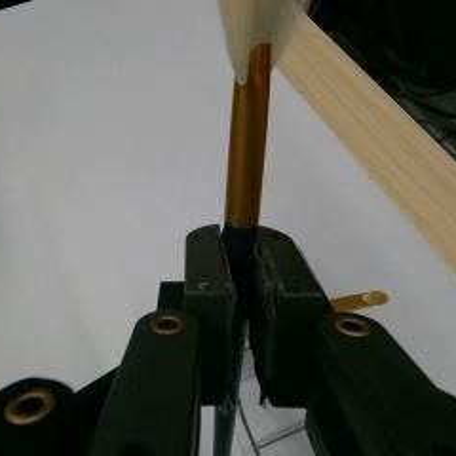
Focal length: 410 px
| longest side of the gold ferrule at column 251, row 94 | 0.04 m. |
